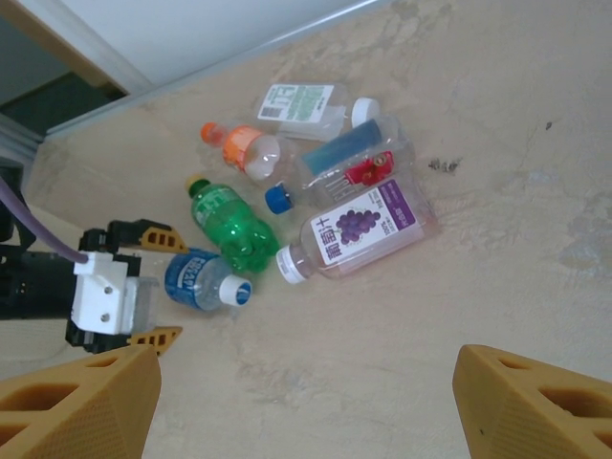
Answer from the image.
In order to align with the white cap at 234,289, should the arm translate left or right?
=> left
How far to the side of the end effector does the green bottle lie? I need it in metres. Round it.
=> 0.06 meters to the left
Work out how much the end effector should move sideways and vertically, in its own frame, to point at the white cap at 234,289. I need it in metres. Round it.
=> 0.08 meters to the left, 0.16 meters down
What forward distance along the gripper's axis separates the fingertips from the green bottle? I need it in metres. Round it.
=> 0.27 meters
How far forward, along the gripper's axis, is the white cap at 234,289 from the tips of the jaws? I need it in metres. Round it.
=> 0.25 meters
